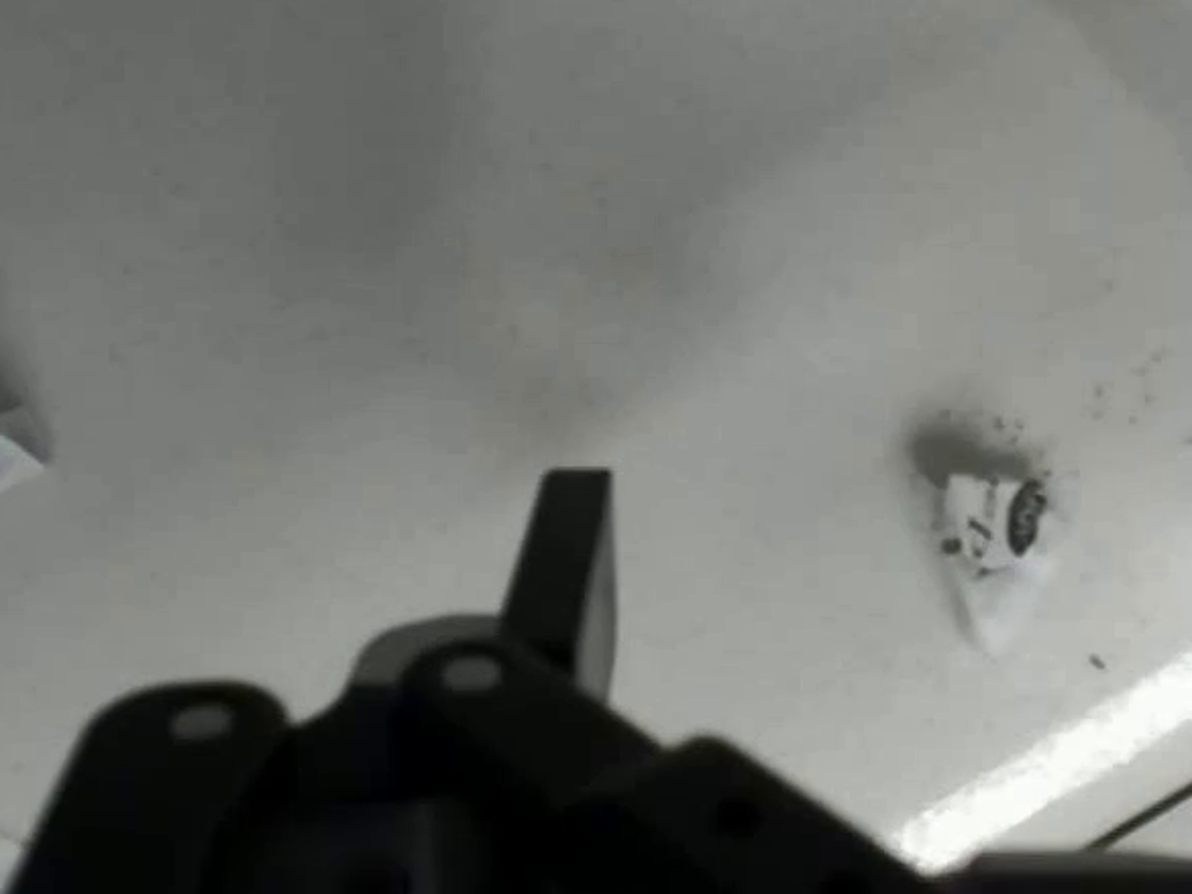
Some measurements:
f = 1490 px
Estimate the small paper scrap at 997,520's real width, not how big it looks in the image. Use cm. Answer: 1.3
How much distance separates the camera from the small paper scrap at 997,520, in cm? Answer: 18.2
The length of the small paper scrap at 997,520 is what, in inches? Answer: 0.9
